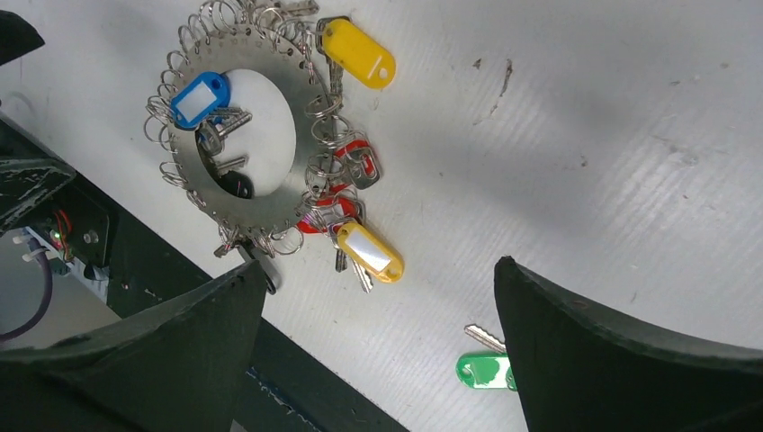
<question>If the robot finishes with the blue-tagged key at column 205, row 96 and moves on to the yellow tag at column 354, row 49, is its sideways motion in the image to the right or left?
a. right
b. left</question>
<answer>a</answer>
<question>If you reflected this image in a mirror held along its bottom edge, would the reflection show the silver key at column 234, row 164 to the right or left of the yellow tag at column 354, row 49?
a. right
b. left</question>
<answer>b</answer>
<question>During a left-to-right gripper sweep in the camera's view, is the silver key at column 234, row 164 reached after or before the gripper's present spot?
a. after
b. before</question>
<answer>b</answer>
